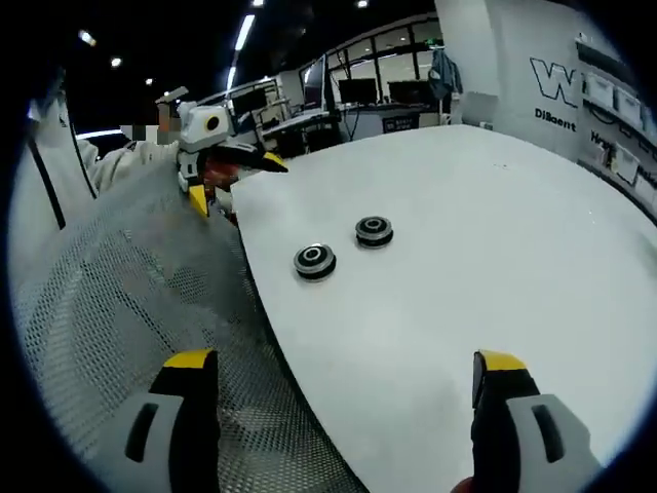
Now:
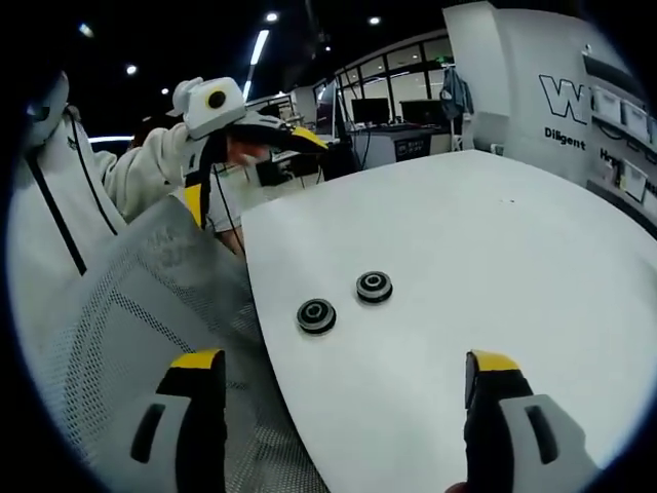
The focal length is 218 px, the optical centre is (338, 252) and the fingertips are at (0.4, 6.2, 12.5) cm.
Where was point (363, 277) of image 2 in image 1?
[363, 221]
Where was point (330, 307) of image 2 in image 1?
[328, 250]
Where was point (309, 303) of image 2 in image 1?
[306, 248]
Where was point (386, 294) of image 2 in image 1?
[387, 237]
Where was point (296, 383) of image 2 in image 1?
[293, 333]
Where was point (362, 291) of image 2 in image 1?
[362, 233]
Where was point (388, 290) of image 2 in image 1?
[389, 233]
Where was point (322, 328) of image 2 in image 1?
[320, 272]
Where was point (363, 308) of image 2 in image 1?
[363, 252]
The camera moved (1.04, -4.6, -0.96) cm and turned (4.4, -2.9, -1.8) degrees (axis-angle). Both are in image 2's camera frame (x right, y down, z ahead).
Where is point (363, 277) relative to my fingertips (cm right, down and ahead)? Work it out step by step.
In image 1: (363, 221)
Lens distortion: small
Without the rotation = (363, 221) rotated by (-4.4, 2.9, 1.8) degrees = (375, 239)
Parallax in y = 239 - 277 = -38 px
Pixels from centre = 239 - 252 = -13 px
Depth = (focal length * move down - pixels from centre * move ahead) / parallax = (218 * (-4.6) - (-13) * (-0.96)) / (-38) = (-1002.8 - 12.48) / (-38) = -1015.28 / (-38) = 26.7 cm
Right of the camera = (x - centre x) * depth / focal length = (363 - 338) * 26.7 / 218 = 3.1 cm
Down from the camera = (y - centre y) * depth / focal length = (277 - 252) * 26.7 / 218 = 3.1 cm
From the fingertips = (right, down, depth) - fingertips = (3.1, 3.1, 26.7) - (0.4, 6.2, 12.5) = (2.7, -3.1, 14.2) cm
Between the fingers? no
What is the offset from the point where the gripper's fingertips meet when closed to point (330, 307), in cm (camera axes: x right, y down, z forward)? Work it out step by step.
In image 1: (328, 250)
Lens distortion: small
Without the rotation = (328, 250) rotated by (-4.4, 2.9, 1.8) degrees = (339, 267)
Parallax in y = 267 - 307 = -40 px
Pixels from centre = 267 - 252 = 15 px
Depth = (focal length * move down - pixels from centre * move ahead) / parallax = (218 * (-4.6) - 15 * (-0.96)) / (-40) = (-1002.8 - (-14.4)) / (-40) = -988.4 / (-40) = 24.7 cm
Right of the camera: about -1.0 cm
Down from the camera: about 6.4 cm
From the fingertips = (right, down, depth) - fingertips = (-1.0, 6.4, 24.7) - (0.4, 6.2, 12.5) = (-1.4, 0.2, 12.2) cm
Between the fingers? no
